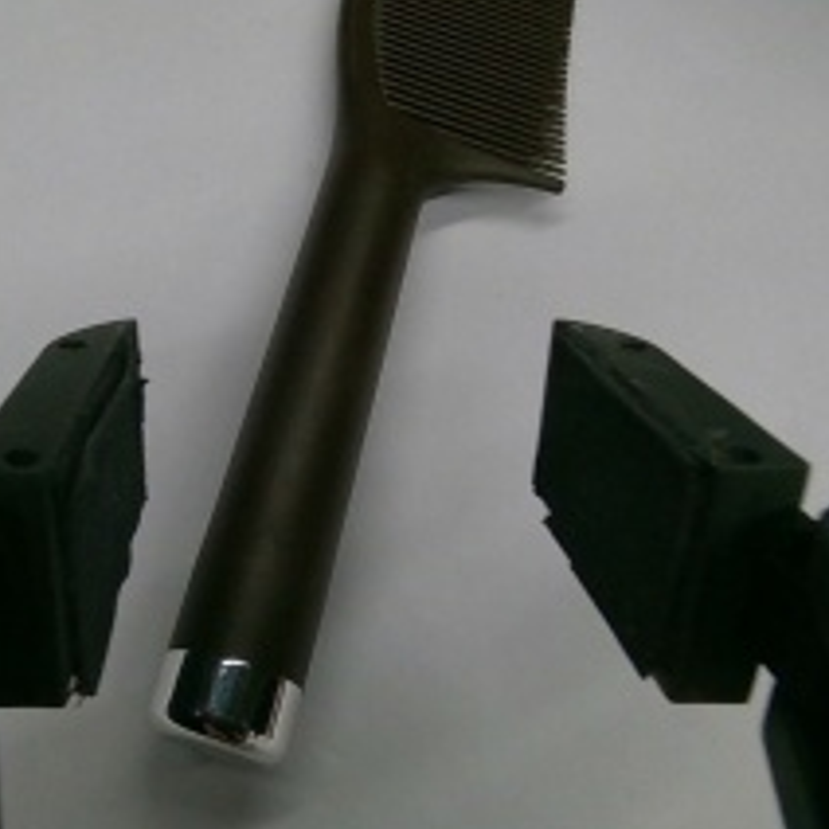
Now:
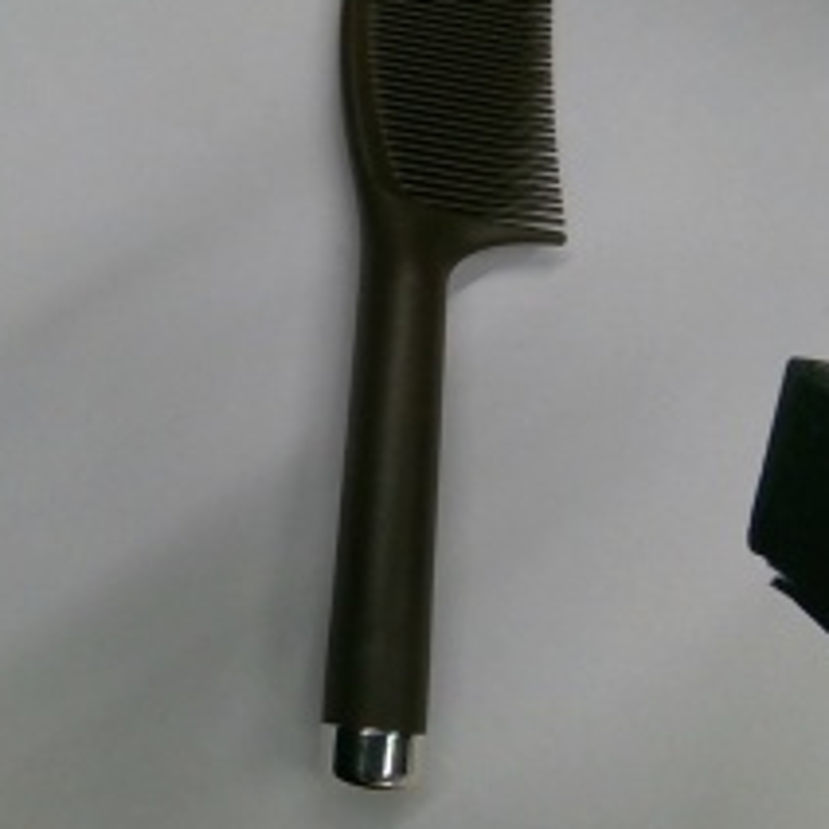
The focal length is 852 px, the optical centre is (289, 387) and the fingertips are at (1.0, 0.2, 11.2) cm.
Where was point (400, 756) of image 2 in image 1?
[261, 706]
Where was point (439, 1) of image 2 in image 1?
out of view
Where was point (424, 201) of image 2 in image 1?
[410, 118]
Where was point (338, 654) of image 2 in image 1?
[208, 564]
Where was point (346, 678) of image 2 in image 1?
[212, 596]
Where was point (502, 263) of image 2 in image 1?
[491, 210]
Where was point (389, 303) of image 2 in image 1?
[353, 196]
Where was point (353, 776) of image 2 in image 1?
[194, 720]
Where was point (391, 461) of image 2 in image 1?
[319, 352]
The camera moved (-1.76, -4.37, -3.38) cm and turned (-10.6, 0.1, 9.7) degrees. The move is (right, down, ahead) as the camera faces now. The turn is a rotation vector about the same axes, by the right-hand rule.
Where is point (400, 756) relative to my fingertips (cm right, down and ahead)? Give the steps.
Match in image 1: (261, 706)
Lens distortion: small
With the camera's turn undone = (261, 706) rotated by (10.6, -0.1, -9.7) degrees = (299, 537)
Parallax in y = 537 - 756 = -219 px
Pixels from centre = 537 - 387 = 150 px
Depth = (focal length × move down - pixels from centre × move ahead) / parallax = (852 × (-4.37) - 150 × (-3.38)) / (-219) = (-3723.24 - (-507)) / (-219) = -3216.24 / (-219) = 14.7 cm
Right of the camera = (x - centre x) × depth / focal length = (400 - 289) × 14.7 / 852 = 1.9 cm
Down from the camera = (y - centre y) × depth / focal length = (756 - 387) × 14.7 / 852 = 6.4 cm
From the fingertips = (right, down, depth) - fingertips = (1.9, 6.4, 14.7) - (1.0, 0.2, 11.2) = (0.9, 6.2, 3.5) cm
If I closed now, would that point be between the fingertips? no
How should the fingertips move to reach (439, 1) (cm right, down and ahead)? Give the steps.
Match in image 1: out of view, so can't triangulate
Depth by eye ≈ 20.4 cm
Right of the camera = (x - centre x) × depth / focal length = (439 - 289) × 20.4 / 852 = 3.6 cm
Down from the camera = (y - centre y) × depth / focal length = (1 - 387) × 20.4 / 852 = -9.2 cm
From the fingertips = (right, down, depth) - fingertips = (3.6, -9.2, 20.4) - (1.0, 0.2, 11.2) = (2.6, -9.4, 9.2) cm
If I closed now, would that point be between the fingertips? no
